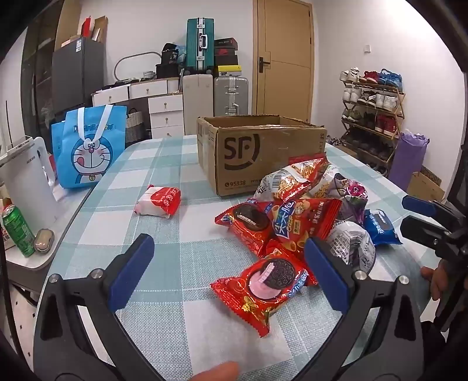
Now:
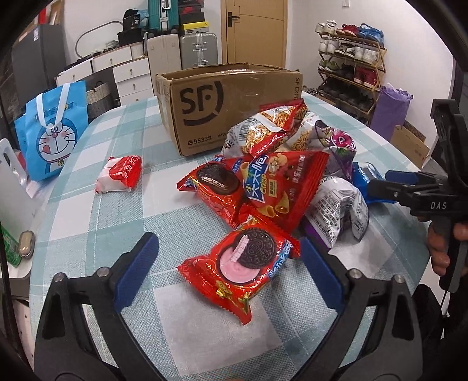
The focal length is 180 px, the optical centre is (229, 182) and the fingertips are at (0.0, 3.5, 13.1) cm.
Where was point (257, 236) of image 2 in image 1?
[281, 264]
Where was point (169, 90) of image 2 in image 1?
[215, 137]
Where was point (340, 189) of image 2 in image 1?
[351, 230]
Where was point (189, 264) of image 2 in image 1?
[221, 283]
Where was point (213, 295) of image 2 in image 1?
[239, 309]
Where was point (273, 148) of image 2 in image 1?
[299, 195]
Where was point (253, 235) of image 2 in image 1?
[278, 263]
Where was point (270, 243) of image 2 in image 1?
[291, 270]
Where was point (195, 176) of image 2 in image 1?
[231, 213]
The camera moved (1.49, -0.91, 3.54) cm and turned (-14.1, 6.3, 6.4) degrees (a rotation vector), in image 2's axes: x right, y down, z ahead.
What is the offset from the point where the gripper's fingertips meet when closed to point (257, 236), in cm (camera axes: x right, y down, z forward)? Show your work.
Match in image 1: (281, 264)
Lens distortion: too large to triangulate
Estimated depth ≈ 12.9 cm
Right of the camera ≈ 2.1 cm
Down from the camera ≈ 4.0 cm
Offset = (right, down, depth) - fingertips = (2.1, 4.0, 12.9) - (0.0, 3.5, 13.1) = (2.1, 0.5, -0.2) cm
If I closed now, would that point be between the fingertips? maybe
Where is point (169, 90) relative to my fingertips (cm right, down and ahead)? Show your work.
Match in image 1: (215, 137)
Lens distortion: too large to triangulate
Estimated depth ≈ 18.7 cm
Right of the camera ≈ -7.1 cm
Down from the camera ≈ -11.0 cm
Offset = (right, down, depth) - fingertips = (-7.1, -11.0, 18.7) - (0.0, 3.5, 13.1) = (-7.1, -14.5, 5.6) cm
If I closed now, would that point be between the fingertips? no
